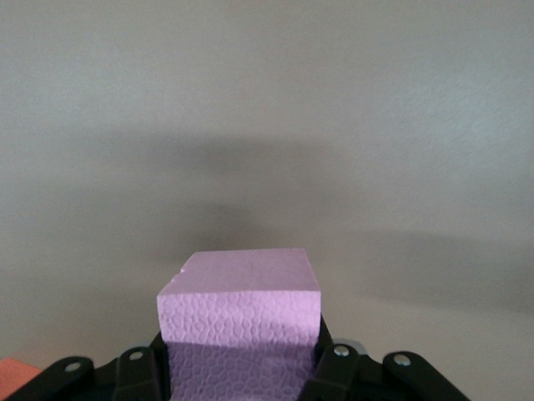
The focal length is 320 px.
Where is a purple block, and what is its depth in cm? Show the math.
Position in the image: (239, 311)
Opposite edges: (159, 324), (319, 324)
Apparent size = 319 − 159 = 160 px
Actual size ≈ 6.0 cm
Distance from the camera = focal length × actual size / apparent size = 320 × 6.0 / 160 = 12.0 cm
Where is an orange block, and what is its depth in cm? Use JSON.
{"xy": [15, 373], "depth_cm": 40.5}
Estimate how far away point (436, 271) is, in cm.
29.4
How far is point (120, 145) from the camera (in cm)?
33.3
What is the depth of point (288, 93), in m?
0.29
